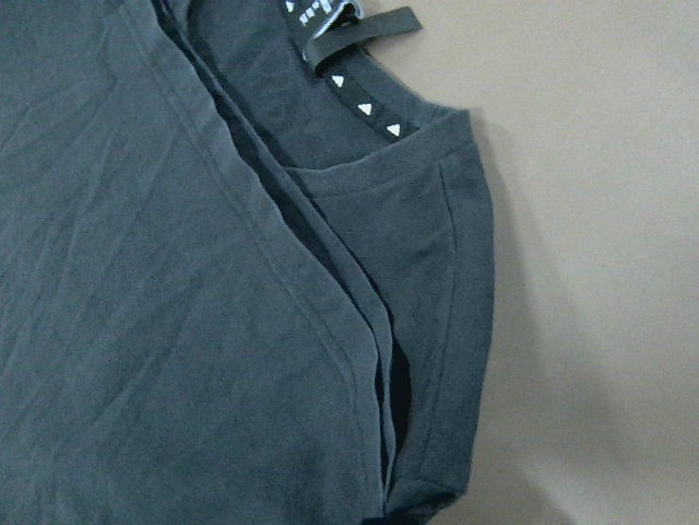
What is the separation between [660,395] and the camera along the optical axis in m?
0.166

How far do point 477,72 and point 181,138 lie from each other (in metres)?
0.144

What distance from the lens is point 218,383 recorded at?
219 millimetres

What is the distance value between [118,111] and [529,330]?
0.785 ft

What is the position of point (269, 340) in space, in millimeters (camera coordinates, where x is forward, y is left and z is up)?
(215, 35, -34)

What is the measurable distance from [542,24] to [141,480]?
25.4 centimetres

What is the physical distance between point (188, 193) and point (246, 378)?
3.72 inches

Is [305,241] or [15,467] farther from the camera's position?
[15,467]

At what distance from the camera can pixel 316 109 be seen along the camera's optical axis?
0.765 ft

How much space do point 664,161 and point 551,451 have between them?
0.359ft

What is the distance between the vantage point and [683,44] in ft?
0.602

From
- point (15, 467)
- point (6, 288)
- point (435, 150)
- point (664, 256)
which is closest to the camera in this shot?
point (664, 256)

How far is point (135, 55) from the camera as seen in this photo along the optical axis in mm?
280

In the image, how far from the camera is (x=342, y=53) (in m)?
0.231

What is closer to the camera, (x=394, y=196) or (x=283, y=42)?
(x=394, y=196)

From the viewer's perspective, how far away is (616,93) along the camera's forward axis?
0.620ft

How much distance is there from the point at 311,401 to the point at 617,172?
14.5 centimetres

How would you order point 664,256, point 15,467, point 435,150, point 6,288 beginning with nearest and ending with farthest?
point 664,256, point 435,150, point 15,467, point 6,288

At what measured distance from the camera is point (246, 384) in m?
0.215

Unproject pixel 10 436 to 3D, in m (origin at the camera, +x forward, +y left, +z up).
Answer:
(0.250, 0.169, -0.087)

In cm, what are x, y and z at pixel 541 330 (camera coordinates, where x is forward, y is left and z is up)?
(18.3, -6.9, -2.5)

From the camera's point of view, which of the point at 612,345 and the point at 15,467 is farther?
the point at 15,467

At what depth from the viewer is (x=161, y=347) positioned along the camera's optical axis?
23.4 centimetres
